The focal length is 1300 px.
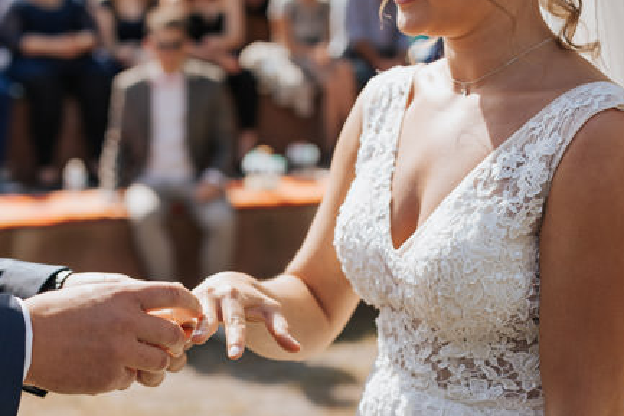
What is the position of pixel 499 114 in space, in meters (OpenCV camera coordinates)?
(0.35, -0.18, 2.50)

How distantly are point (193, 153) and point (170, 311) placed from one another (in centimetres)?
717

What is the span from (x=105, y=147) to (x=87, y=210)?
0.82m

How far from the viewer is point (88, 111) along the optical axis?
1031 centimetres

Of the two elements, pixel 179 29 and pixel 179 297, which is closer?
pixel 179 297

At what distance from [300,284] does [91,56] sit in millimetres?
7602

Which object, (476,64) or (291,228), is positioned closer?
(476,64)

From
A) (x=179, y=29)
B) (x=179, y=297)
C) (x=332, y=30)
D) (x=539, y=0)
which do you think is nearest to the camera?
(x=179, y=297)

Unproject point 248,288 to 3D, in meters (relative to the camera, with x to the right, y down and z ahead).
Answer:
(-0.13, 0.17, 2.71)

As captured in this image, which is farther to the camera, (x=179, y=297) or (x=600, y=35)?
(x=600, y=35)

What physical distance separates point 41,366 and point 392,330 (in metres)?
0.97

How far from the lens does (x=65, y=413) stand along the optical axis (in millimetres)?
7324

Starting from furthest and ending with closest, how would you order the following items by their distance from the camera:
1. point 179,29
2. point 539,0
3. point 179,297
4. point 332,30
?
point 332,30, point 179,29, point 539,0, point 179,297

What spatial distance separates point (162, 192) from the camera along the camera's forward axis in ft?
30.2

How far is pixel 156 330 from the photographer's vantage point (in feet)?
6.55

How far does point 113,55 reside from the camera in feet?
34.1

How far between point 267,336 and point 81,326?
0.87 m

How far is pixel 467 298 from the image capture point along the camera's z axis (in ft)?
7.85

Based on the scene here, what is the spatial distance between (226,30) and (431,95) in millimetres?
8335

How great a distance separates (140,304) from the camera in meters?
2.02

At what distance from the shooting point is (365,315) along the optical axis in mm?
9706

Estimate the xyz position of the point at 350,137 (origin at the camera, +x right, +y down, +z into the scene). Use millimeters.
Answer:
(84, -154, 2866)

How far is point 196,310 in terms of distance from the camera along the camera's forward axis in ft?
7.30
